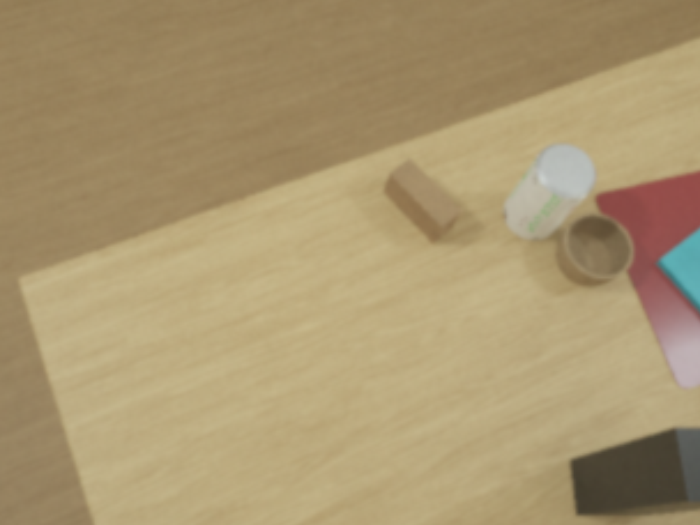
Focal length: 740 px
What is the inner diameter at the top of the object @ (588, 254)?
74 millimetres
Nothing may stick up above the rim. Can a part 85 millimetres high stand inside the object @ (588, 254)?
no
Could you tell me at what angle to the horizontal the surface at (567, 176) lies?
0 degrees
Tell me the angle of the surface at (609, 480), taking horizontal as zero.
90 degrees
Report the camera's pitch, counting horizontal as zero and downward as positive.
68 degrees
